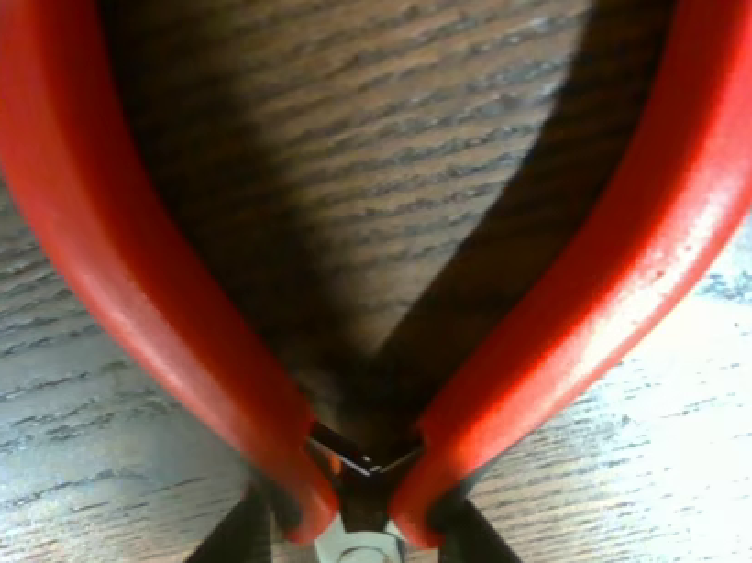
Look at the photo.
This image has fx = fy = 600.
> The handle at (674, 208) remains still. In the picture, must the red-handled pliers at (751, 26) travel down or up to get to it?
down
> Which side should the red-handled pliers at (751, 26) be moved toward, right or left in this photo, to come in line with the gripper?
left
